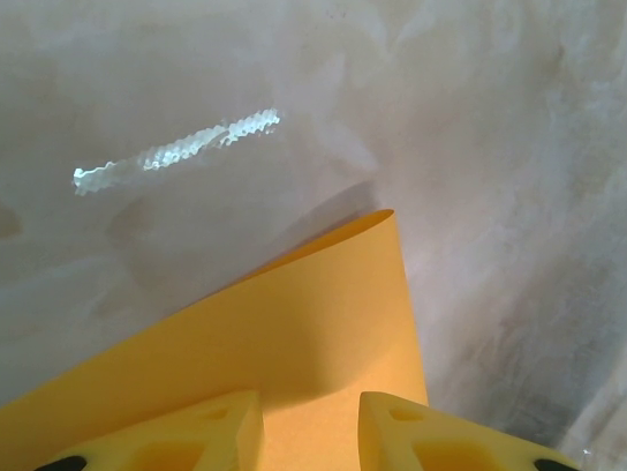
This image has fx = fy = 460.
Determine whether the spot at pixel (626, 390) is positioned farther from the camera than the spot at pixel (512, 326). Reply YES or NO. YES
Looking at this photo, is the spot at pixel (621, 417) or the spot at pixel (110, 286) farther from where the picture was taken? the spot at pixel (621, 417)
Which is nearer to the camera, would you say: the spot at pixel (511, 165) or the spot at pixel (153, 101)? the spot at pixel (153, 101)
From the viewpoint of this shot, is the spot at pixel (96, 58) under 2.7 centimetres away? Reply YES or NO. NO
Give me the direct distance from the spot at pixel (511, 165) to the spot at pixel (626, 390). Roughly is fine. ~17 centimetres
